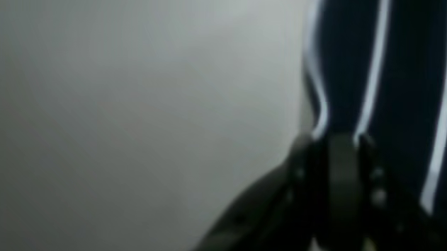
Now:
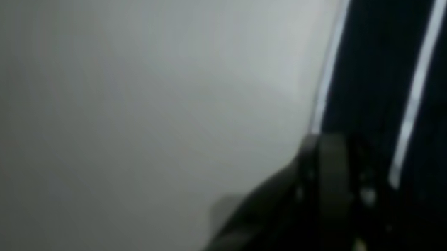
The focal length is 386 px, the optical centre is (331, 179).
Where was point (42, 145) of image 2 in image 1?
[38, 98]
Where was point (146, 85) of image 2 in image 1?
[96, 40]
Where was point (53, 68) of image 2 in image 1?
[35, 44]
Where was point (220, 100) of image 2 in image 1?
[142, 38]
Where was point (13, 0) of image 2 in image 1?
[0, 6]
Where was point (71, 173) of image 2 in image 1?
[61, 111]
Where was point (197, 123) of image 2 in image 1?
[131, 56]
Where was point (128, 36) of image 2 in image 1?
[79, 11]
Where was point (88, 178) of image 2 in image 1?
[72, 111]
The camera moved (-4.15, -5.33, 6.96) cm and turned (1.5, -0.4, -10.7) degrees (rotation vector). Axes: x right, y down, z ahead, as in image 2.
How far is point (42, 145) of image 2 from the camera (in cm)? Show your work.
Same point in image 1: (38, 98)
Lens distortion: small
Without the rotation = (38, 98) rotated by (-1.5, 0.4, 10.7) degrees = (63, 57)
Disparity in y = 57 − 145 = -88 px
Pixels from centre = 57 − 179 = -122 px
Depth = (focal length × move down − pixels from centre × move ahead) ÷ disparity = (386 × (-5.33) − (-122) × 6.96) ÷ (-88) = (-2057.38 − (-849.12)) ÷ (-88) = -1208.26 ÷ (-88) = 13.7 cm
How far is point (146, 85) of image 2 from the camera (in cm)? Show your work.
Same point in image 1: (96, 40)
Lens distortion: small
Without the rotation = (96, 40) rotated by (-1.5, 0.4, 10.7) degrees = (131, 12)
Disparity in y = 12 − 85 = -73 px
Pixels from centre = 12 − 179 = -167 px
Depth = (focal length × move down − pixels from centre × move ahead) ÷ disparity = (386 × (-5.33) − (-167) × 6.96) ÷ (-73) = (-2057.38 − (-1162.32)) ÷ (-73) = -895.06 ÷ (-73) = 12.3 cm
